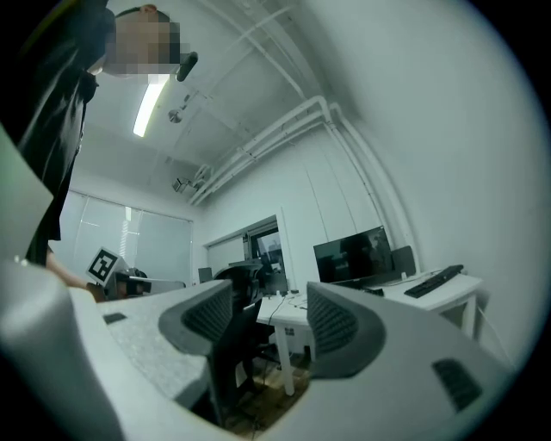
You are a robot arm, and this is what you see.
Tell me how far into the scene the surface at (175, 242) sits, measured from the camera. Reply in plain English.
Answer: Depth: 238 centimeters.
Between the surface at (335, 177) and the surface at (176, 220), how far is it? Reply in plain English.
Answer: 308 centimeters or so.
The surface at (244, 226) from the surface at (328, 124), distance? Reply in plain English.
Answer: ~192 centimeters
